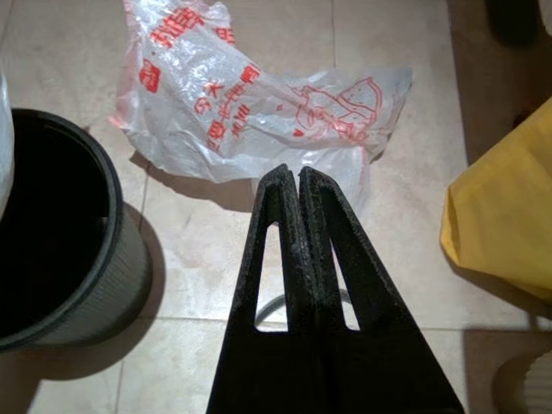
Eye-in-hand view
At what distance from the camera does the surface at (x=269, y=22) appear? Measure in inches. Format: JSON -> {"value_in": 33.3}
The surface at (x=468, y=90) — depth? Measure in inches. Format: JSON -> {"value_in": 31.9}
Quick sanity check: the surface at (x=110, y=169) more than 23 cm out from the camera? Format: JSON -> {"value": true}
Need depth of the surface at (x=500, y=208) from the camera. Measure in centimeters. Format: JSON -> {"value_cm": 60.3}
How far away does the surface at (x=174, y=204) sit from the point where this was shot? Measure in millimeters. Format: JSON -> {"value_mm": 747}
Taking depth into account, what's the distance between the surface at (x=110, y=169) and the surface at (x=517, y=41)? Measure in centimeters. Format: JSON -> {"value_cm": 72.8}
